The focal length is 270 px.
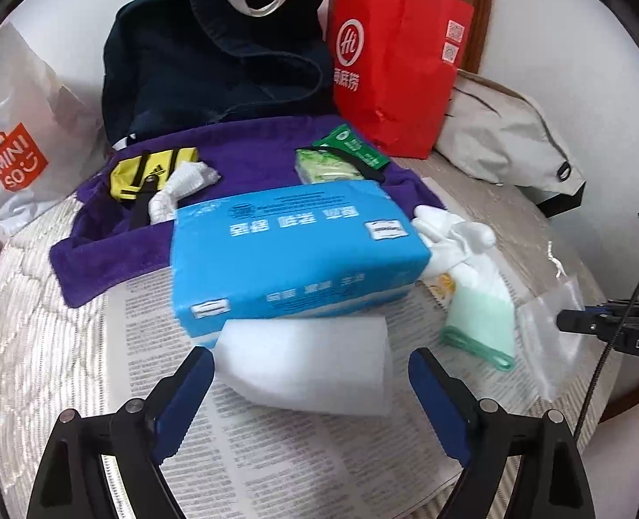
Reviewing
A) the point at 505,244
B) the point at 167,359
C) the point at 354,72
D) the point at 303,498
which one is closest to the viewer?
the point at 303,498

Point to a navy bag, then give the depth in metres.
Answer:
(211, 62), 0.311 metres

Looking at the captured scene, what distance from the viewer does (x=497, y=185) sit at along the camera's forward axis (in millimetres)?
381

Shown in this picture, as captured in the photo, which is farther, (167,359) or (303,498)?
(167,359)

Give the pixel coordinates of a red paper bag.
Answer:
[394,62]

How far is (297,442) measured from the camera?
12.5 centimetres

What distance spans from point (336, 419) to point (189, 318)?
10.1 cm

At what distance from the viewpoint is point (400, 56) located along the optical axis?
25.2cm

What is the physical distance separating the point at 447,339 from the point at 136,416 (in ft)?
0.62

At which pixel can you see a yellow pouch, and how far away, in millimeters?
(150, 175), 253 millimeters

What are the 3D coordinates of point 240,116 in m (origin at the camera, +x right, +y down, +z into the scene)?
(-0.109, -0.203, 0.327)

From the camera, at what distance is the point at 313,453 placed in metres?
0.12

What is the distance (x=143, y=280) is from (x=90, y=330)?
6.6cm

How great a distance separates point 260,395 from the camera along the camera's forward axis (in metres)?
0.11

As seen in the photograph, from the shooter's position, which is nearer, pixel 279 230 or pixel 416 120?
pixel 279 230

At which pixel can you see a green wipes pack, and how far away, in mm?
[329, 166], 265 mm

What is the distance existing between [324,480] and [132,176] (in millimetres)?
341

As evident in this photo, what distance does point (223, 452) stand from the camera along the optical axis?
115mm

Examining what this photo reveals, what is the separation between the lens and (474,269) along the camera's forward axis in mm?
208

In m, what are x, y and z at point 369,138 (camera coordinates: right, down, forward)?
(0.071, -0.172, 0.347)

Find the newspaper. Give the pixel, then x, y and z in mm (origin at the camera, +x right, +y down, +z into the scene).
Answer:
(272, 463), at (-25, 112, 115)

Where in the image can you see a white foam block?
[307, 362]

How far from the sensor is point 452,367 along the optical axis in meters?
0.16
